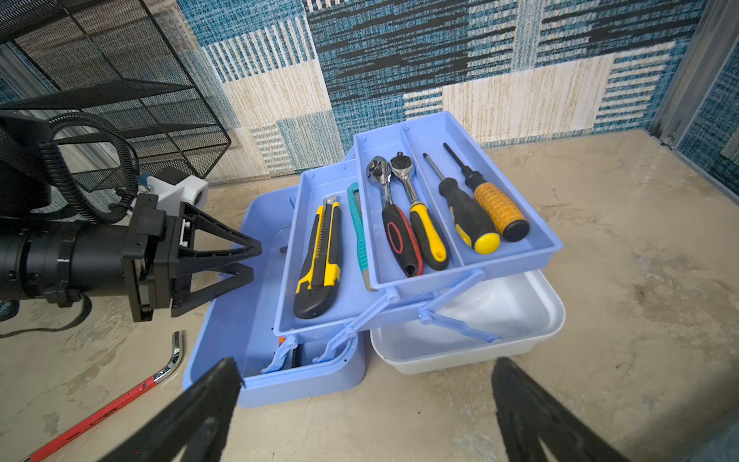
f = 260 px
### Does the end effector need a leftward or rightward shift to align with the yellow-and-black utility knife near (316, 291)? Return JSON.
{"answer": "left"}

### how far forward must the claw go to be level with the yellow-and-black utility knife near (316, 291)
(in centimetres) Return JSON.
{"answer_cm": 11.9}

